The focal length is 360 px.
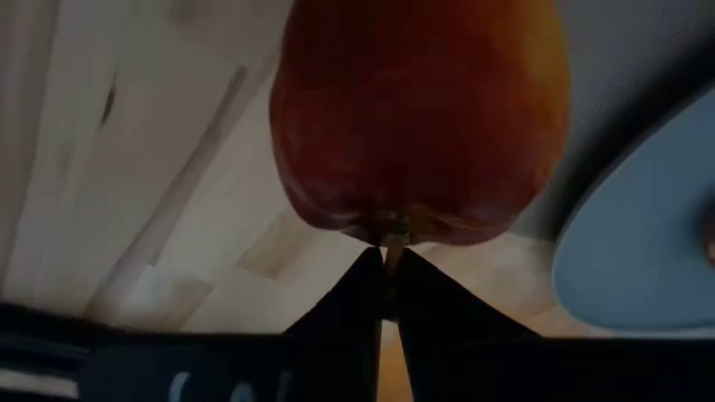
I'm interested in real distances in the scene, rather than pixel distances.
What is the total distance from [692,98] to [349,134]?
6.38 inches

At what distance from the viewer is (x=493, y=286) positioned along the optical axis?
0.271 metres

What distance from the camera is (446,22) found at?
0.245 feet

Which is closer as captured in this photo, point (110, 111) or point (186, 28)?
point (186, 28)

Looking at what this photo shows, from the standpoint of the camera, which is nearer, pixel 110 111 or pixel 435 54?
pixel 435 54

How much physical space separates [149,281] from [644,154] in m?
0.299

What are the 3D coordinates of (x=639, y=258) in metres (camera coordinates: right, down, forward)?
(0.187, 0.036, 0.240)

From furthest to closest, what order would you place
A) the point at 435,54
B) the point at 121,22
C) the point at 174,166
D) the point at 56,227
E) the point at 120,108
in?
the point at 56,227
the point at 174,166
the point at 120,108
the point at 121,22
the point at 435,54

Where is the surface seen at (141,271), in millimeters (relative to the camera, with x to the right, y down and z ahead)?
(-144, 44, 236)

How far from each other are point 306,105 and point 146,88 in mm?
102

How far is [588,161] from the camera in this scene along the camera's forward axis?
182 mm

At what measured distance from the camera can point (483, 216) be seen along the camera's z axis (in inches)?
3.51

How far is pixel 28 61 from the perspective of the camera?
0.450 ft

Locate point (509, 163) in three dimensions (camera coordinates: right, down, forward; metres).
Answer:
(0.035, -0.010, 0.084)

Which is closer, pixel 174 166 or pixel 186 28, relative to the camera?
pixel 186 28

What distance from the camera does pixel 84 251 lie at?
0.716ft

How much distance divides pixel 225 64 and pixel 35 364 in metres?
0.313

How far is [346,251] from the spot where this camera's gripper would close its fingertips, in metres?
0.124

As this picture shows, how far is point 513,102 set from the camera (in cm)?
8.0

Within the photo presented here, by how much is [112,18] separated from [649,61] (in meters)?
0.209

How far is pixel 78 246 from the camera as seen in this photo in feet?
0.704

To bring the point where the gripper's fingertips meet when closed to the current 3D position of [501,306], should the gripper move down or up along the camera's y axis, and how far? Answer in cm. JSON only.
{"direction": "down", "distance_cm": 6.4}

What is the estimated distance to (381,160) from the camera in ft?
0.269

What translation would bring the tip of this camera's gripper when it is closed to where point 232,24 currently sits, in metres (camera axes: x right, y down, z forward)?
(-0.057, -0.085, 0.022)

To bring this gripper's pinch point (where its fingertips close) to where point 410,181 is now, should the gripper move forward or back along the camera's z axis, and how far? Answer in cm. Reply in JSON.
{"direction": "back", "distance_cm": 2.6}

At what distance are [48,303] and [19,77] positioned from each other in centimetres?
18.9

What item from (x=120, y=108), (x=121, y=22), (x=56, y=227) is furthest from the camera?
(x=56, y=227)
